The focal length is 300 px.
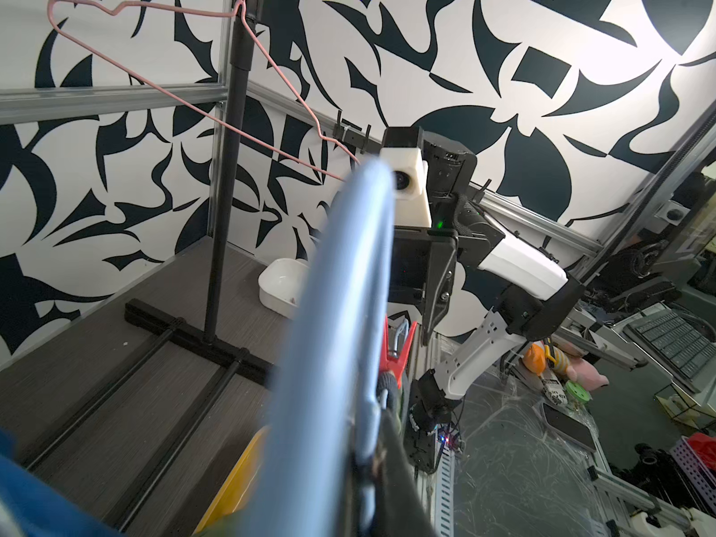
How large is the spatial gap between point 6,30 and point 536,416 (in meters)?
1.266

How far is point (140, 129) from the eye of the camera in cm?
60.1

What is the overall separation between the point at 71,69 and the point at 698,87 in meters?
1.097

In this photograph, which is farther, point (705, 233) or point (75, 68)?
point (705, 233)

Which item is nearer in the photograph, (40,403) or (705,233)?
(40,403)

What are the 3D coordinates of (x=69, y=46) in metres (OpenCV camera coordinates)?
(-0.428, -0.309, 0.437)

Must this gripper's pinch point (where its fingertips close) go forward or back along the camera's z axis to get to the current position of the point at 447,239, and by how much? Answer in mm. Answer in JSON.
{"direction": "forward", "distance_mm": 162}

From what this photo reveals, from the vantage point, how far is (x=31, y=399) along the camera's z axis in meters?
0.507

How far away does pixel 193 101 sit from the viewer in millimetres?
671

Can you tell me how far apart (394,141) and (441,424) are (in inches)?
26.84

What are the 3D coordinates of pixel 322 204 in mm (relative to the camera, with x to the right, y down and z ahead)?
(-100, -175, 865)

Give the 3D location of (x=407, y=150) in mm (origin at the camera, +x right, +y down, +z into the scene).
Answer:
(36, -80, 213)

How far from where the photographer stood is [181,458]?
0.519 m

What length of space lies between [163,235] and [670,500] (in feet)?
6.117

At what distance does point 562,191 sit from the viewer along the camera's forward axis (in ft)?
2.299

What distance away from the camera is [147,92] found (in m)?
0.568

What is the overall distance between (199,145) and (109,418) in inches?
23.39

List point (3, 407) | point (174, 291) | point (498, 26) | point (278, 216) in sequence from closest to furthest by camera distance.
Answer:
point (3, 407)
point (498, 26)
point (174, 291)
point (278, 216)

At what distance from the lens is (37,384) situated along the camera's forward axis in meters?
0.524

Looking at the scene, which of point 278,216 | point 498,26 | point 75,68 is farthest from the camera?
point 278,216

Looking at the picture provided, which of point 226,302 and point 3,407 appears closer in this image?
point 3,407

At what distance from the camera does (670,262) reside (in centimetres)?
59.9

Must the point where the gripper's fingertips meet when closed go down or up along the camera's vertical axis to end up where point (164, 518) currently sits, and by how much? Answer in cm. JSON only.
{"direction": "down", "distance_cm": 29.8}

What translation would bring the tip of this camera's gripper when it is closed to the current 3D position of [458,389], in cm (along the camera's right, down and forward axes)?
(20.5, 18.2, 52.0)

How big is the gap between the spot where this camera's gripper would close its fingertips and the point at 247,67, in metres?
0.431

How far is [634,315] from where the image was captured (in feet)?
2.328

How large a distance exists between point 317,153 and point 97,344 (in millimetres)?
626
